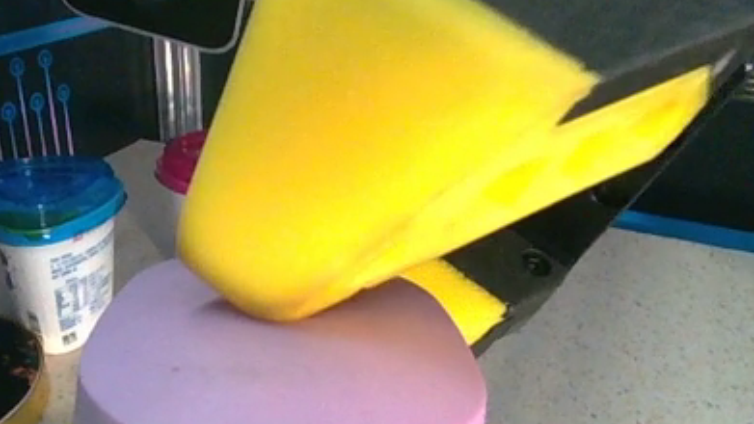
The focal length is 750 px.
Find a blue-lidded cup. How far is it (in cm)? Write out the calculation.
Pixel: (45, 211)
Edges: (50, 157), (50, 351)
Span in pixels = 351 - 157 = 194 px
Physical span ≈ 12.8 cm
Distance = focal length · physical span / span in pixels = 750 · 12.8 / 194 = 49.5 cm
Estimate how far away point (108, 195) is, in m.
0.480
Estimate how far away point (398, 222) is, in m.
0.069
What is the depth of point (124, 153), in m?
0.845
